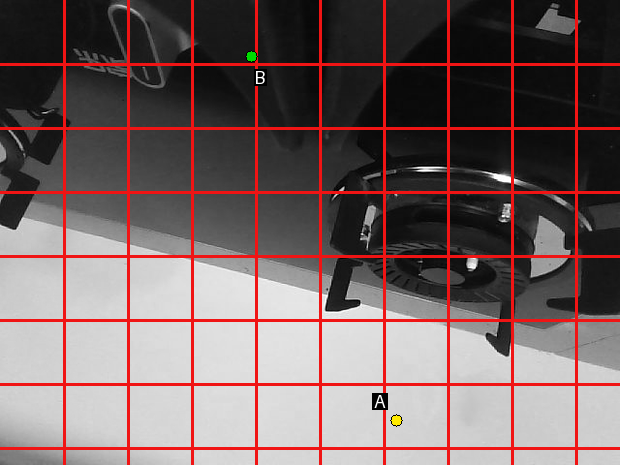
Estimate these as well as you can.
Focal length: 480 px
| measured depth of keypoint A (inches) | 21.8 |
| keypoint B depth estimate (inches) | 3.0 |
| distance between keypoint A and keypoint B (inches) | 21.3 |
